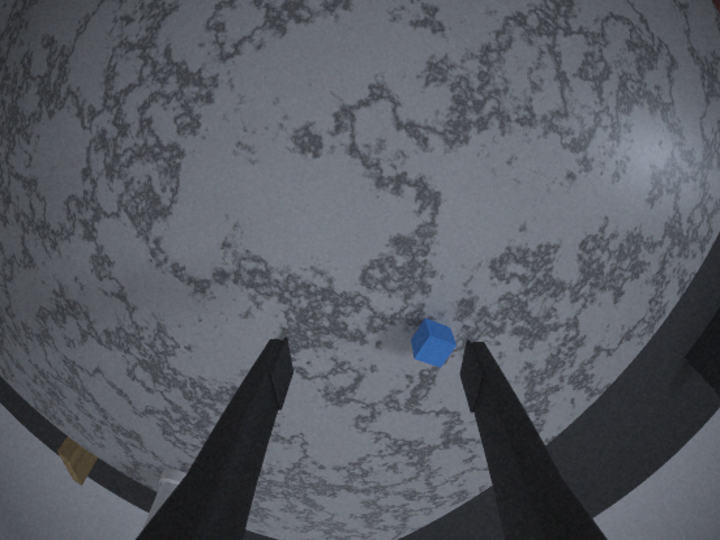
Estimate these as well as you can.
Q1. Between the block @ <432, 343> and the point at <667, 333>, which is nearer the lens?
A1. block @ <432, 343>

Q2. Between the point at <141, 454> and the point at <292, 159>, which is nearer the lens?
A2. point at <292, 159>

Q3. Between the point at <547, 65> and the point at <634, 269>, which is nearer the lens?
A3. point at <547, 65>

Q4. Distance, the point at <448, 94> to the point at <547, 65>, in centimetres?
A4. 7.0

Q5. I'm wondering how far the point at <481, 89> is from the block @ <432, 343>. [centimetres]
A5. 16.0

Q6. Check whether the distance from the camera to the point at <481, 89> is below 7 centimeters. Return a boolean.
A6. False

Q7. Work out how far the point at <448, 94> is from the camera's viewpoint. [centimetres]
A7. 15.6

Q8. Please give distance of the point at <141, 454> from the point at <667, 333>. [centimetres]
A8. 230.7

